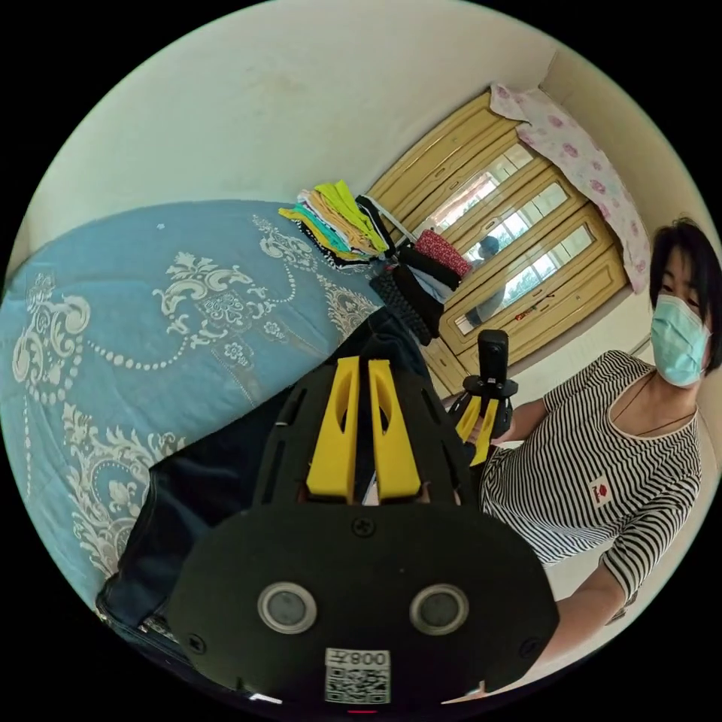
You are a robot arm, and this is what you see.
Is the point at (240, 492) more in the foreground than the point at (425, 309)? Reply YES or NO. YES
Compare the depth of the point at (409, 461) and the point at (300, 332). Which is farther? point at (300, 332)
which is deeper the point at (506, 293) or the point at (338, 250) point at (506, 293)
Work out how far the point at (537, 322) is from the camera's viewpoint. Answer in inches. 65.8
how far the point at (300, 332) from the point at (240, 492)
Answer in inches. 18.8
